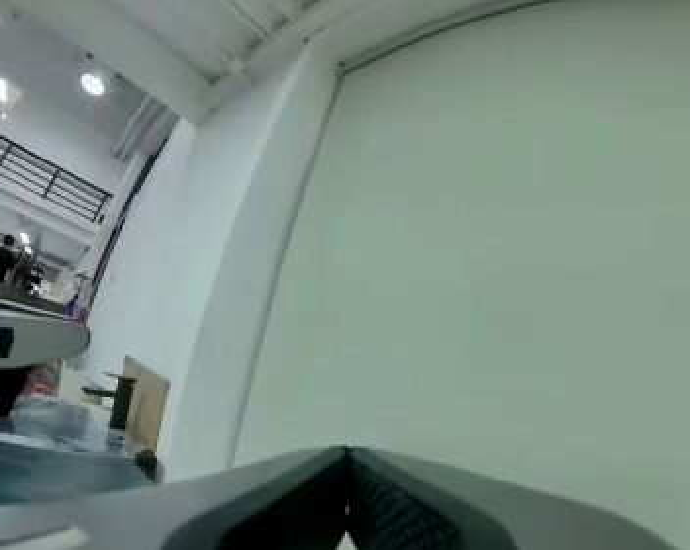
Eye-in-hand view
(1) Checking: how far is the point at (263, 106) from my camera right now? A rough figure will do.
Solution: 4 feet
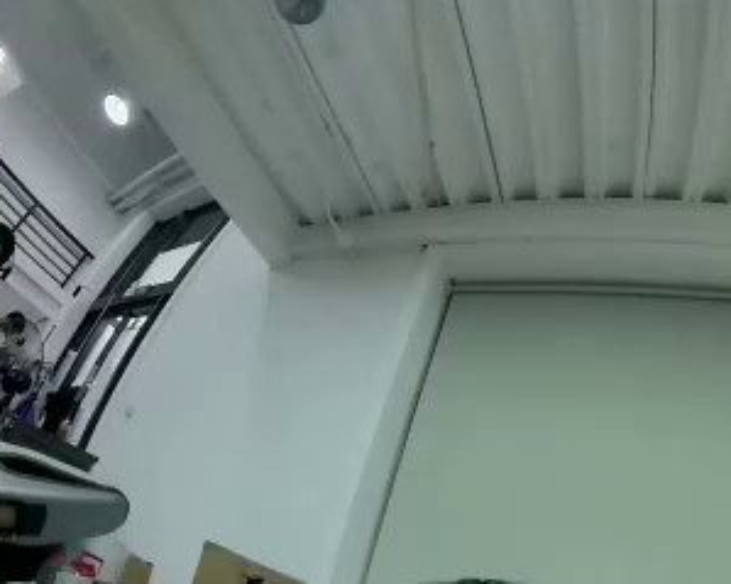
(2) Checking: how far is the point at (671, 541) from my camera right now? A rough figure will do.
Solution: 2 feet
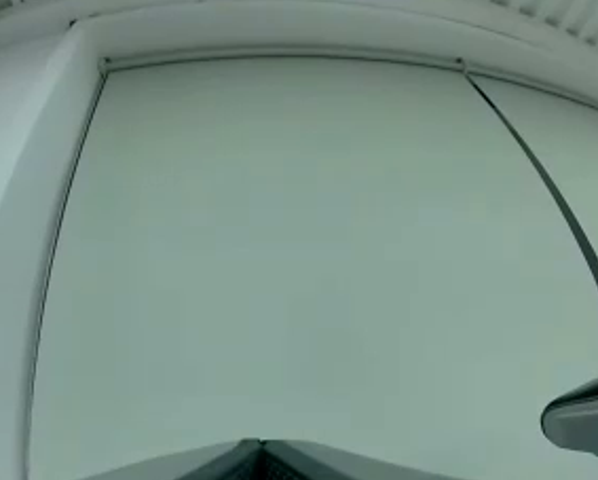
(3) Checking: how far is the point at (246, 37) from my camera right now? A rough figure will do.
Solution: 4 feet
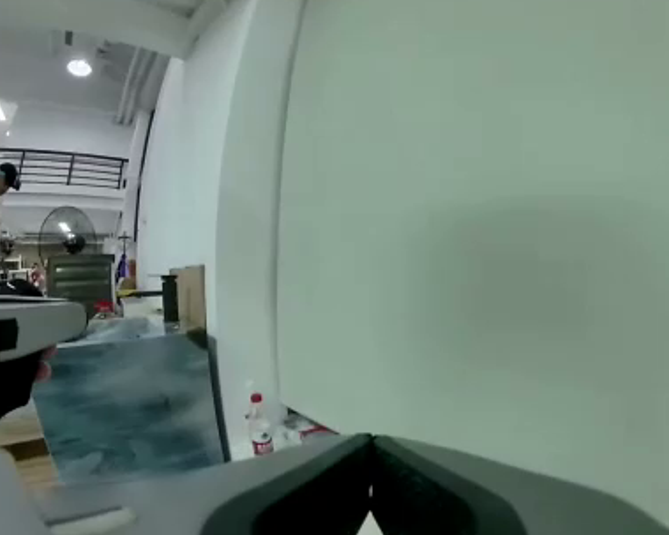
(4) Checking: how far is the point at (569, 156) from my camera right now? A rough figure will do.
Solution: 1 foot
